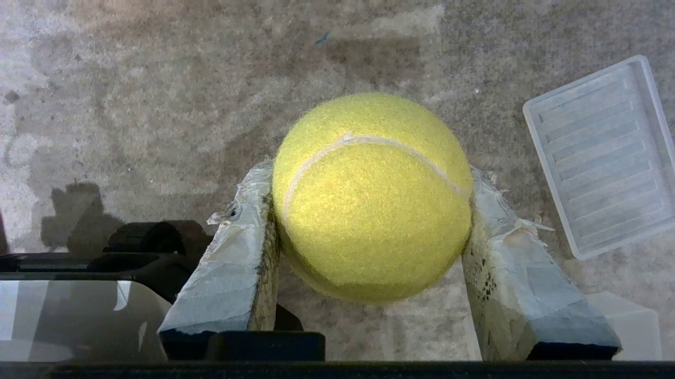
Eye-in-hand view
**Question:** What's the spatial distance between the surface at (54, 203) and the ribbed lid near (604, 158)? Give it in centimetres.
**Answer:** 91.4 centimetres

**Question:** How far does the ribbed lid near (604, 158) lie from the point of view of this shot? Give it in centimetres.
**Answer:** 52.1 centimetres

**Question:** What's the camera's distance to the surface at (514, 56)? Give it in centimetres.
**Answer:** 50.8 centimetres

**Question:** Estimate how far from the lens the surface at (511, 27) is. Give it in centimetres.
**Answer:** 50.2 centimetres

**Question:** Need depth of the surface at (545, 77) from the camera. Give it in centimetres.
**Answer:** 50.9 centimetres

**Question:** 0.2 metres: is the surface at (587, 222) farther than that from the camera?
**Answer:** yes

